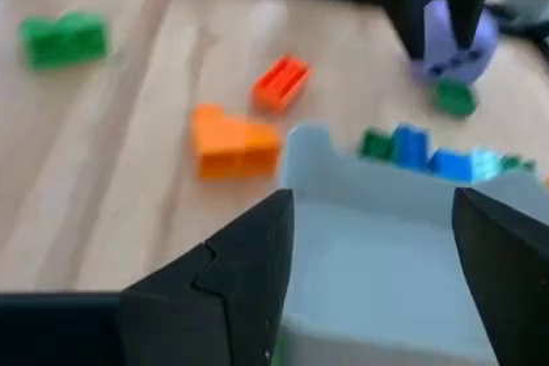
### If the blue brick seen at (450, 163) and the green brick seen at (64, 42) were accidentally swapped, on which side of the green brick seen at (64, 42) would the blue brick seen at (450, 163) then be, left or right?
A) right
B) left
B)

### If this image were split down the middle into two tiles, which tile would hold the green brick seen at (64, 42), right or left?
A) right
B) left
B)

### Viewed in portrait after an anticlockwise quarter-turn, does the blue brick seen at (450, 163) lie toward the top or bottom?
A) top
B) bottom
A)

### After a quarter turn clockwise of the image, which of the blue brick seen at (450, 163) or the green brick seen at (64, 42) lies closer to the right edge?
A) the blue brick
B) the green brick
B)

